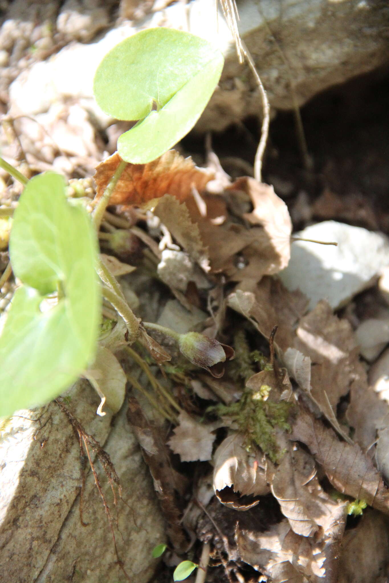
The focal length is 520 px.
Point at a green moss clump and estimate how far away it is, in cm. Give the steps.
Pixel: (258, 419)
Edges: (239, 400), (281, 452)
Size in the image = √((281 - 239)² + (452 - 400)²) = 67 px
Physical size ≈ 2.2 cm
Distance = focal length · physical size / size in the image = 520 · 2.2 / 67 = 17.1 cm
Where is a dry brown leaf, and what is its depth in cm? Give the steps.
Pixel: (152, 179)
Edges: (95, 181), (214, 174)
Size in the image = √((214 - 95)² + (181 - 174)²) = 119 px
Physical size ≈ 4.2 cm
Distance = focal length · physical size / size in the image = 520 · 4.2 / 119 = 18.4 cm
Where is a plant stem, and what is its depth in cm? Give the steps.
Pixel: (264, 120)
Edges: (242, 41), (261, 181)
Size in the image = √((261 - 242)² + (181 - 41)²) = 141 px
Physical size ≈ 5.3 cm
Distance = focal length · physical size / size in the image = 520 · 5.3 / 141 = 19.5 cm
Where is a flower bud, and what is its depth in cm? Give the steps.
Pixel: (205, 352)
Edges: (179, 338), (223, 362)
Size in the image = √((223 - 179)² + (362 - 338)²) = 50 px
Physical size ≈ 1.6 cm
Distance = focal length · physical size / size in the image = 520 · 1.6 / 50 = 16.6 cm
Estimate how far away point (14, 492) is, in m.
0.148
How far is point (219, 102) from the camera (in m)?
0.214
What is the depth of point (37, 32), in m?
0.216
